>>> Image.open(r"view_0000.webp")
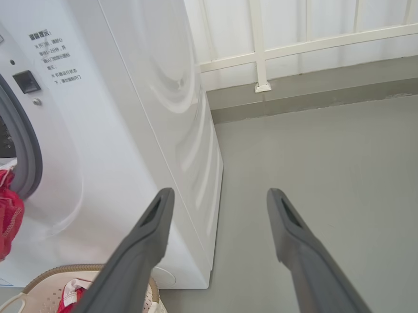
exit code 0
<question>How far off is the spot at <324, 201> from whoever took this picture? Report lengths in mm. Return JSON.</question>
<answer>{"estimate_mm": 615}</answer>
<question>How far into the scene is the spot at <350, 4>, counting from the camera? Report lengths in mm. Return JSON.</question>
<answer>{"estimate_mm": 990}</answer>
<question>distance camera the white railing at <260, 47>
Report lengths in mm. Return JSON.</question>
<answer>{"estimate_mm": 1064}</answer>
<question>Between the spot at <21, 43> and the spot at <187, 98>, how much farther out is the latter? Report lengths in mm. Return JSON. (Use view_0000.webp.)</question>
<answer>{"estimate_mm": 276}</answer>
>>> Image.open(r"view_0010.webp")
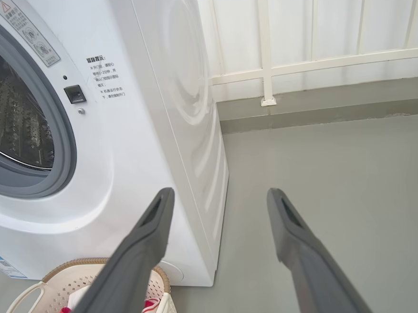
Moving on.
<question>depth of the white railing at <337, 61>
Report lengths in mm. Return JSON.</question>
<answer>{"estimate_mm": 1086}</answer>
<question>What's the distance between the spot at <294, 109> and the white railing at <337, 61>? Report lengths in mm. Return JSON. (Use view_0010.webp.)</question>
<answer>{"estimate_mm": 279}</answer>
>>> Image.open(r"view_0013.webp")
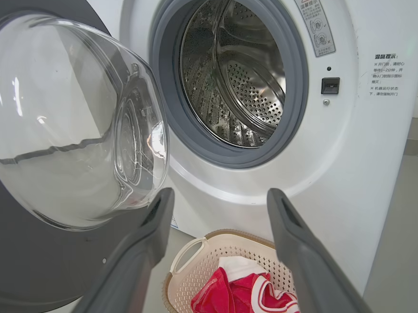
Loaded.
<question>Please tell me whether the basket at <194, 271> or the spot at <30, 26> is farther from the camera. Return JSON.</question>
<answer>{"estimate": "basket at <194, 271>"}</answer>
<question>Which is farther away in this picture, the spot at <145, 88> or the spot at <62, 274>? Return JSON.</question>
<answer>{"estimate": "spot at <145, 88>"}</answer>
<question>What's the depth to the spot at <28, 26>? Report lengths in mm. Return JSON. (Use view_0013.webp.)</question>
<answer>{"estimate_mm": 255}</answer>
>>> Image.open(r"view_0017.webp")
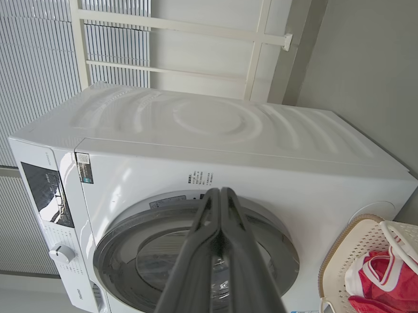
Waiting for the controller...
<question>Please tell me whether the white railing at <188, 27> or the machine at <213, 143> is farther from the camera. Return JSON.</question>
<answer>{"estimate": "white railing"}</answer>
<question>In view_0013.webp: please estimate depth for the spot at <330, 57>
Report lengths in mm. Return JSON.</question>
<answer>{"estimate_mm": 308}</answer>
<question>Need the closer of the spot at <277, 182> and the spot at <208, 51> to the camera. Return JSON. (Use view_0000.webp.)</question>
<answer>{"estimate": "spot at <277, 182>"}</answer>
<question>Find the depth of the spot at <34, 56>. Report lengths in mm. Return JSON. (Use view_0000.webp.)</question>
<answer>{"estimate_mm": 222}</answer>
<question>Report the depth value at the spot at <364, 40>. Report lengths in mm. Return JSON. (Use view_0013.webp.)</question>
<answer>{"estimate_mm": 265}</answer>
